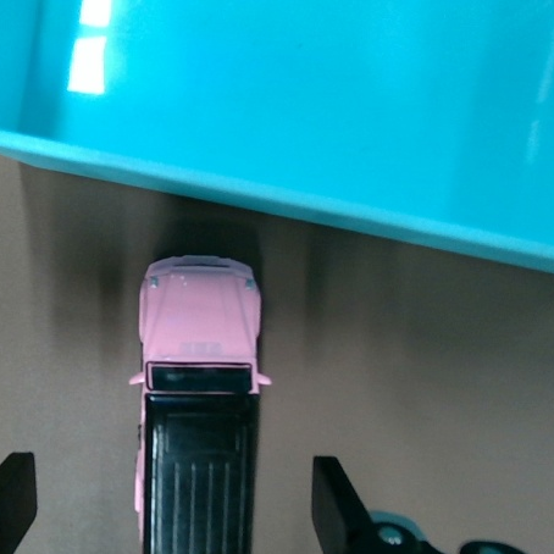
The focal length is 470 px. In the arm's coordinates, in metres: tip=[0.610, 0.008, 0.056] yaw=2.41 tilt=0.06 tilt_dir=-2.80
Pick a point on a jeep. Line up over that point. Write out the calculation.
Jeep: pixel (197, 453)
Going straight down, the gripper lands at: (178, 454)
Gap right in the image: about 0.006 m
Gap up in the image: about 0.000 m
Image right, in the arm's axes = (cos(yaw), sin(yaw)) = (cos(2.41), sin(2.41)) = (-0.744, 0.668)
Image up, in the arm's axes = (-sin(yaw), cos(yaw)) = (-0.668, -0.744)
Move = gap right * image right + gap up * image up = 0.006 * (-0.744, 0.668) + 0.000 * (-0.668, -0.744) = (-0.004, 0.004) m
Goal = tip + move = (0.610, 0.008) + (-0.004, 0.004) = (0.606, 0.012) m
Distance to move = sqrt((-0.004)^2 + 0.004^2) = 0.006 m
Already lined up (within 0.02 m)? 0.006 < 0.02, so yes
